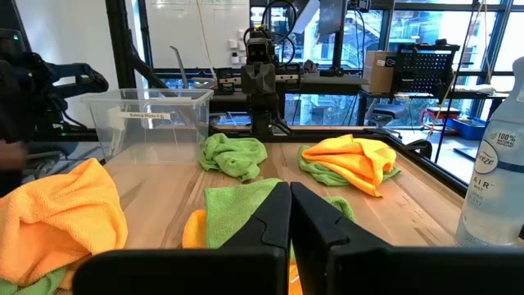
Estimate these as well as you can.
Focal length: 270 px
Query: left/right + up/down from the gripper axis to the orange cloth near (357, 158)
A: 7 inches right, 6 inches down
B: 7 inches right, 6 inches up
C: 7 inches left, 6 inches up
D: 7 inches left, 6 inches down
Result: A
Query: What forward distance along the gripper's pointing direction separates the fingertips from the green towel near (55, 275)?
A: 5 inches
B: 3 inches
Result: A
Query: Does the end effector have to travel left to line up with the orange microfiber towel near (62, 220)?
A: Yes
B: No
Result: A
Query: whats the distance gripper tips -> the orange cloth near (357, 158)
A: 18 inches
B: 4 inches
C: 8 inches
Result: A
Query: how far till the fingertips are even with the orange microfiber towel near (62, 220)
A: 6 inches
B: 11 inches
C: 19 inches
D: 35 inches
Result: A
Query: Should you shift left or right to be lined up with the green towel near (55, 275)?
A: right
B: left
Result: B
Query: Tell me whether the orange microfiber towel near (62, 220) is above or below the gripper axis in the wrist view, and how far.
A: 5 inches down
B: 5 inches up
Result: A
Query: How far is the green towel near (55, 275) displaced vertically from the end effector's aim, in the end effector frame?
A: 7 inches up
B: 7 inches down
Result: B
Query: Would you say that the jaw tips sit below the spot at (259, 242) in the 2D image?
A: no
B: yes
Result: A
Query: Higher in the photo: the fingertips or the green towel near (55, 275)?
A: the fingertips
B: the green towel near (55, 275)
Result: A
